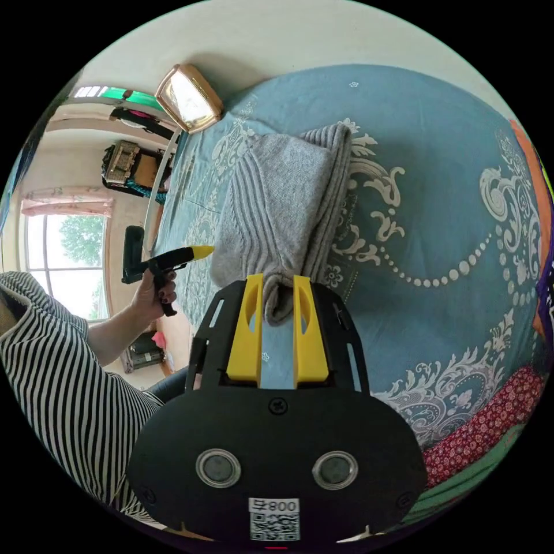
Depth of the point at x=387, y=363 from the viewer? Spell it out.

twenty-one centimetres

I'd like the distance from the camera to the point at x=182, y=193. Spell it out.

sixty-five centimetres

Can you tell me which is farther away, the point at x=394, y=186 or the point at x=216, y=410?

the point at x=394, y=186

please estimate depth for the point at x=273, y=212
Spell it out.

twenty-four centimetres

